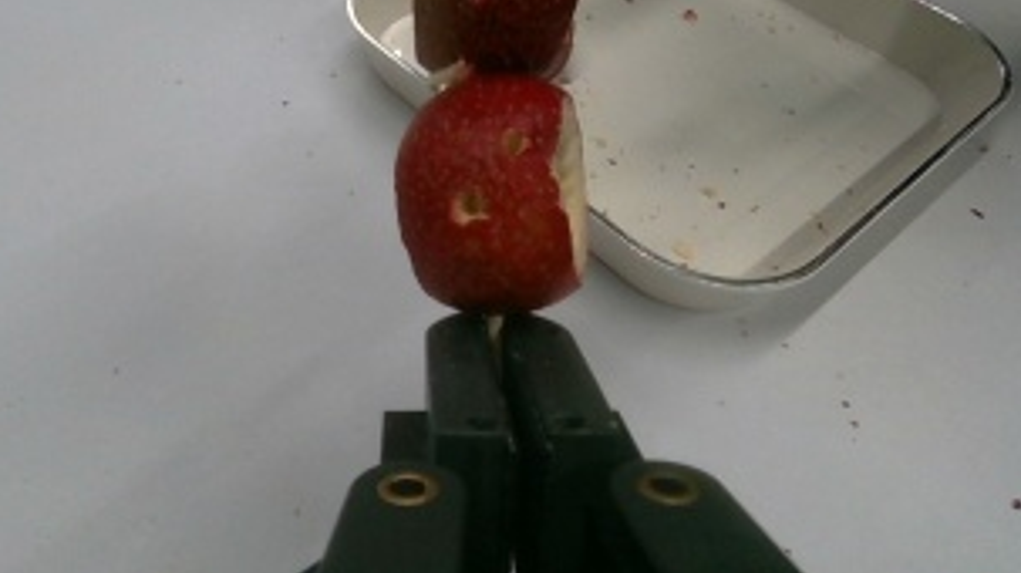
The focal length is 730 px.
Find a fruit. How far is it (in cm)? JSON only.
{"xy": [490, 203], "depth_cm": 8.7}
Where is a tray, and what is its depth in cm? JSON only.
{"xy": [790, 92], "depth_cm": 21.8}
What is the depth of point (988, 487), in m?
0.152
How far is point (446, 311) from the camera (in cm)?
16.8
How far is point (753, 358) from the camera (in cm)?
16.7
